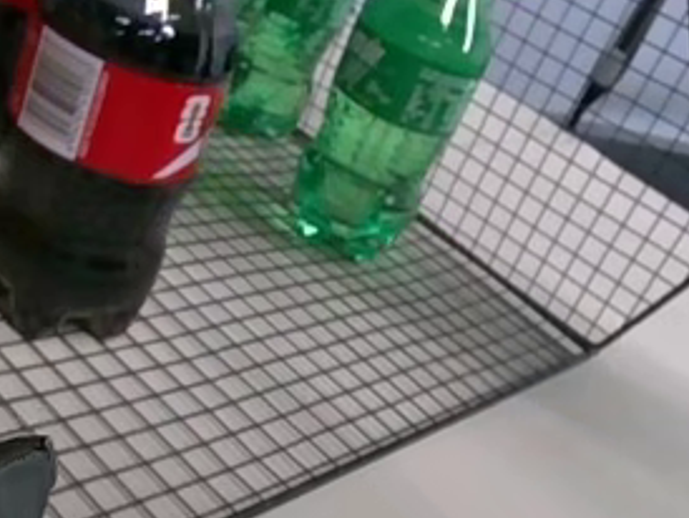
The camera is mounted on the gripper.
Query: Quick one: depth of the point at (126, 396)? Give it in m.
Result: Approx. 0.313 metres.
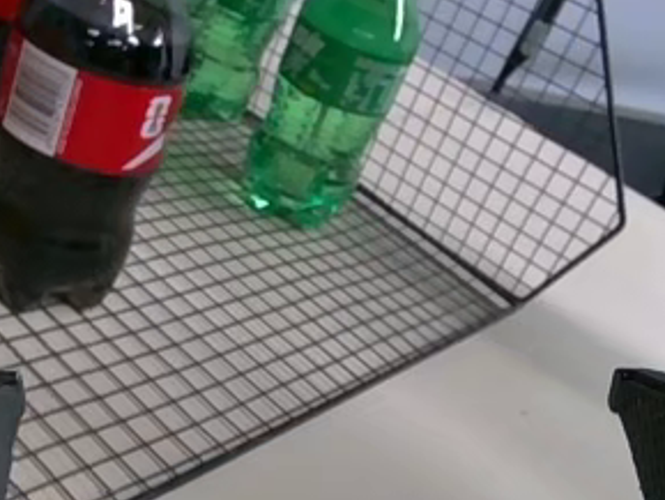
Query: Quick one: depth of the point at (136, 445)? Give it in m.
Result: Approx. 0.292 metres.
